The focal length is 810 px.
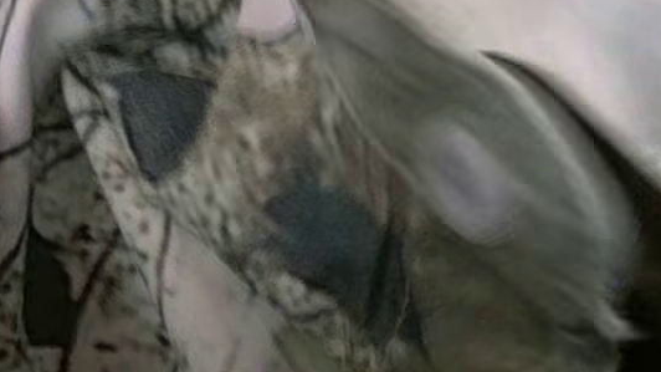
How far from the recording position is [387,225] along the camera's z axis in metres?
0.134

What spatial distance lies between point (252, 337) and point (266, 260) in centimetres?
1.3

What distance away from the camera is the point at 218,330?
0.131 metres

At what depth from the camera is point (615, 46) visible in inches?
6.48

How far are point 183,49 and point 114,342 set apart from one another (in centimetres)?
5.1

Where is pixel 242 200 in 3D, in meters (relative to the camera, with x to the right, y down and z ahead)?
(-0.015, 0.002, 0.133)

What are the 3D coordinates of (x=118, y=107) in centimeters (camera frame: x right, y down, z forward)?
(-3.6, -1.3, 13.2)

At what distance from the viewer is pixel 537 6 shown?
16.5 cm

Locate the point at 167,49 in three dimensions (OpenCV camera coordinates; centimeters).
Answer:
(-2.9, -2.4, 13.7)

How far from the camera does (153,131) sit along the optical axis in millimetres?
133

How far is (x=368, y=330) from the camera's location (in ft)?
0.438

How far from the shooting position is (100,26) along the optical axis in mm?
134

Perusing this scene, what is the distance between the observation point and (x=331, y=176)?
0.135m

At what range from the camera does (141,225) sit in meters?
0.130
